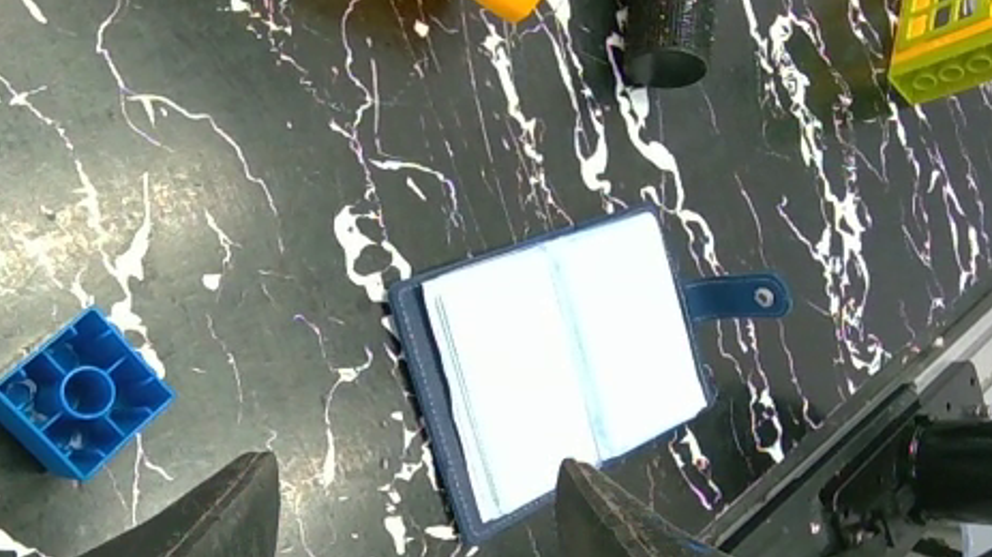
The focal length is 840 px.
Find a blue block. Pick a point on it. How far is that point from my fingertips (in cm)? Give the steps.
Where the fingertips would meet: pixel (415, 478), depth ≈ 14.9 cm
Blue block: pixel (78, 399), depth ≈ 21.6 cm
Ahead = object depth − fingertip depth = 21.6 − 14.9 = 6.7 cm
Right of the fingertips ≈ -8.8 cm
Down from the fingertips ≈ -1.2 cm
Total distance = √(ahead² + right² + down²) = √(6.7² + (-8.8)² + (-1.2)²) = 11.1 cm
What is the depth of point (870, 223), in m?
0.514
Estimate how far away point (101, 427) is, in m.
0.219
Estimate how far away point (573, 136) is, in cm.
37.2
